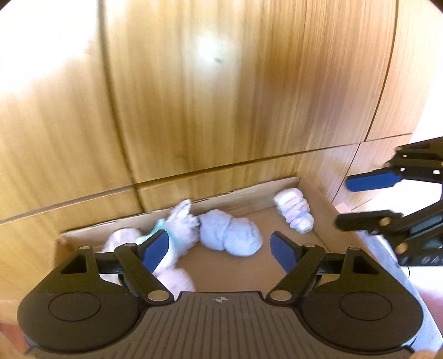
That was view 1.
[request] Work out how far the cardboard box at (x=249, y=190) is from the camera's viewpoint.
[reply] 27.6 cm
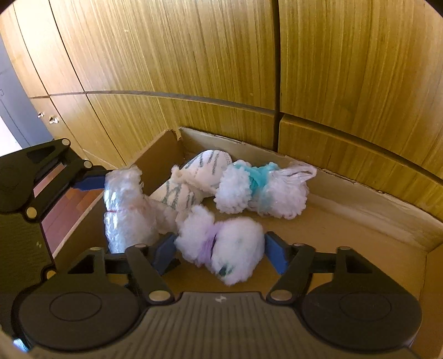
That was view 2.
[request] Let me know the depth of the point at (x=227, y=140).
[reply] 18.8 cm
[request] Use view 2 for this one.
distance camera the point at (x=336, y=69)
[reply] 9.4 cm
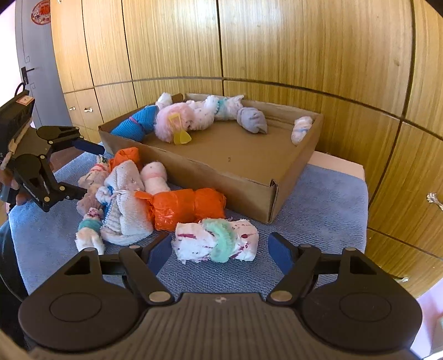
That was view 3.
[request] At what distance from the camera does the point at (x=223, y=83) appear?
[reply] 33.7 cm
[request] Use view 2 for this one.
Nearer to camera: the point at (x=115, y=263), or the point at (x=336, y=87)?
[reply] the point at (x=115, y=263)
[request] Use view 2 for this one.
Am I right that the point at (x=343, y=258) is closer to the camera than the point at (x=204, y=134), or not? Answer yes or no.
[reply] yes
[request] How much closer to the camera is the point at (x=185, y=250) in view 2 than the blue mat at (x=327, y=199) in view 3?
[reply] 10.7 cm
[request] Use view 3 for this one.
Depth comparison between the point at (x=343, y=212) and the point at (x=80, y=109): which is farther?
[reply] the point at (x=80, y=109)
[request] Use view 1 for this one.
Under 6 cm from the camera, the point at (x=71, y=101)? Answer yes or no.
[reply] no
